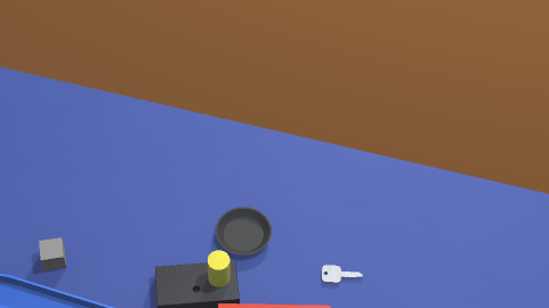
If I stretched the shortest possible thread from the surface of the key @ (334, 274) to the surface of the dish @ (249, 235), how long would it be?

58 mm

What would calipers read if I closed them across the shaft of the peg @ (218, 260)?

21 mm

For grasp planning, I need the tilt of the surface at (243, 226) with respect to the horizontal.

0 degrees

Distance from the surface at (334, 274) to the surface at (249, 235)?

93 mm

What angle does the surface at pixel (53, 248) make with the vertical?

90 degrees

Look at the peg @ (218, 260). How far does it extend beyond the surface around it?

34 mm

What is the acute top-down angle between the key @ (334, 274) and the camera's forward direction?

90 degrees

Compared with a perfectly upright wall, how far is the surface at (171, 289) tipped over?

90 degrees

